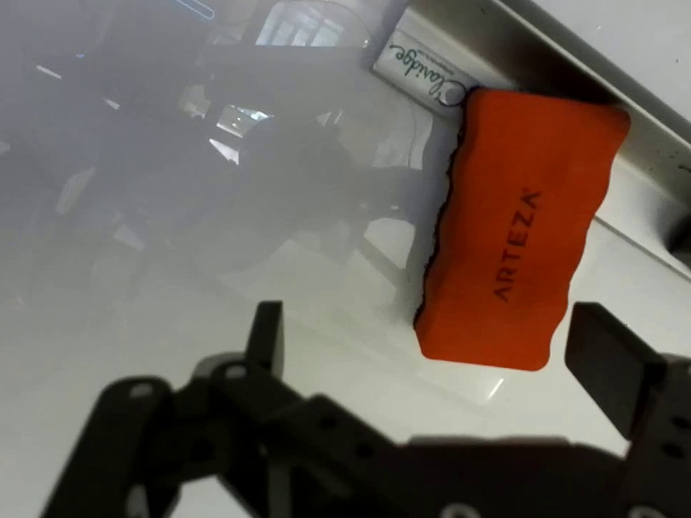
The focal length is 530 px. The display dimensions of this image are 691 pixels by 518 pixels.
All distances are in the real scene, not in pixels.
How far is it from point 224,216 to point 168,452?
13.0cm

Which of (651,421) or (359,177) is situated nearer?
(651,421)

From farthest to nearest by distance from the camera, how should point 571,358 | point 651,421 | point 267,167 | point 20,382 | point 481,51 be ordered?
point 20,382 > point 267,167 > point 481,51 > point 571,358 > point 651,421

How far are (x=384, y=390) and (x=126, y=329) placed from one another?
12.7 cm

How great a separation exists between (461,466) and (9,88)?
20.8 centimetres

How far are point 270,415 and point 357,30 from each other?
0.515 ft

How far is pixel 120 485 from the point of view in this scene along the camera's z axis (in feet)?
0.27

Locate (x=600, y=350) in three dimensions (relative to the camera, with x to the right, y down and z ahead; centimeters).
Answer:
(6.8, 2.4, 14.4)

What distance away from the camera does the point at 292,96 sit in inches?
8.14

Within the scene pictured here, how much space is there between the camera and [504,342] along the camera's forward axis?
0.22m

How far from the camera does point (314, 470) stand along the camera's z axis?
8.5 cm

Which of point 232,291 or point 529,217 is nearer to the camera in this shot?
point 529,217

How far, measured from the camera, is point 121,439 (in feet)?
0.30

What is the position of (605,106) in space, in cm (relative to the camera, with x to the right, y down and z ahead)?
(9.0, -5.3, 18.8)

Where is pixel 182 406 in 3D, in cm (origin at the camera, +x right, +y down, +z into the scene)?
(-3.4, 3.1, 11.0)

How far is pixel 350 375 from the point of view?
0.26 m

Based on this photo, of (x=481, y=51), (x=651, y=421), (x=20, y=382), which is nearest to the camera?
(x=651, y=421)

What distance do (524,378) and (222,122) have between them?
7.51 inches

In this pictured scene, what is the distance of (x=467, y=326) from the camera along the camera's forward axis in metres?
0.22

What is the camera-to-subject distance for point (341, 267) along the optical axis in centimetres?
23.6

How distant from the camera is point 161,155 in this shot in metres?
0.21

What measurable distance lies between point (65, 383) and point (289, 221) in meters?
0.13

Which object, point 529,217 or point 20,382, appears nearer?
point 529,217
